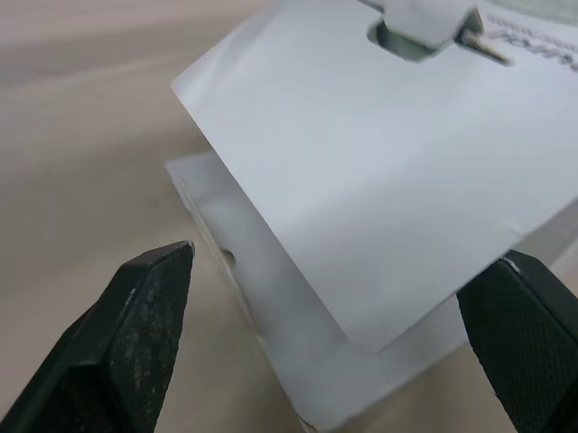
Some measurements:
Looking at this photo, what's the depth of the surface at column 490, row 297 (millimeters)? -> 75 millimeters
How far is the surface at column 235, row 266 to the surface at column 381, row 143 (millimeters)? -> 73 millimeters
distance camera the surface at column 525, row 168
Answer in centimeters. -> 7.9 centimeters
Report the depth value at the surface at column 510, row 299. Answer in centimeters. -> 7.0 centimeters
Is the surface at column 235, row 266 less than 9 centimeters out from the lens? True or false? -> False
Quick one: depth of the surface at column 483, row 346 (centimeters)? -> 7.8 centimeters
